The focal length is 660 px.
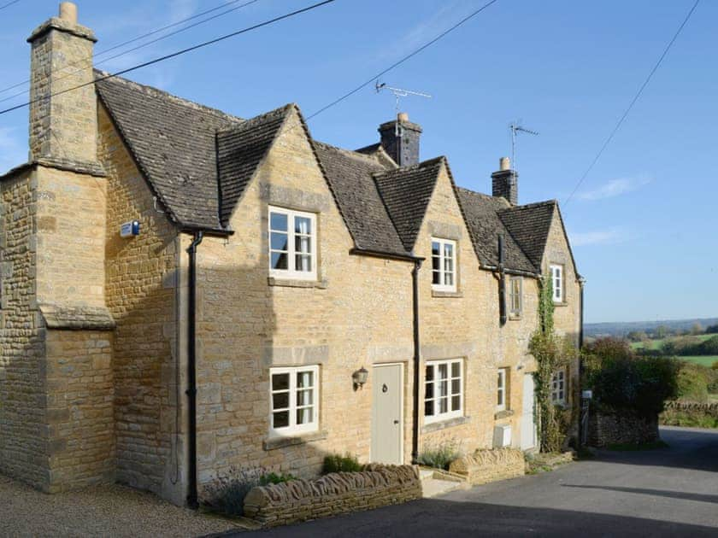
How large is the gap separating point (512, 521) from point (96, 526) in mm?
7002

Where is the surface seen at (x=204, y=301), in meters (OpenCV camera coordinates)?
(-2.72, 0.58, 11.57)

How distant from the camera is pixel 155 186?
11773 millimetres

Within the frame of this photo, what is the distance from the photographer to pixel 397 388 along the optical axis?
15664 millimetres

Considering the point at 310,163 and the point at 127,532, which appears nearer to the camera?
the point at 127,532

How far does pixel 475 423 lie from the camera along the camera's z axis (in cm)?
1795

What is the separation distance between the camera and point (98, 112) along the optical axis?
13000 millimetres

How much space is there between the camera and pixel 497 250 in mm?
20656

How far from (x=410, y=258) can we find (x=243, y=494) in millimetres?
7088

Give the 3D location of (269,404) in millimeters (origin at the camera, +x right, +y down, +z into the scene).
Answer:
(-1692, 2567, 12438)

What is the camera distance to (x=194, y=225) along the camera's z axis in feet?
37.5

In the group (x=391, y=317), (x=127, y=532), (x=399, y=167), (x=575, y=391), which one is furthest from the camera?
(x=575, y=391)

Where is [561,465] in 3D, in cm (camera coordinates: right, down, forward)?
(622, 606, 2019)

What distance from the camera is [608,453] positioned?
24391 millimetres

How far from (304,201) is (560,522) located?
7.74 m

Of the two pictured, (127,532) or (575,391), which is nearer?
(127,532)

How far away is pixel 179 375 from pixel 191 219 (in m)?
2.70

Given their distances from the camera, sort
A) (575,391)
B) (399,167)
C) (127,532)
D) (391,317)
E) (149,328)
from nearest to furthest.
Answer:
(127,532), (149,328), (391,317), (399,167), (575,391)

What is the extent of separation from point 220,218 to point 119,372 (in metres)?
3.50

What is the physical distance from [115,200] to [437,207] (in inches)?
322

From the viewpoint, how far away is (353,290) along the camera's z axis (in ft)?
47.4

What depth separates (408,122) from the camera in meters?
21.5
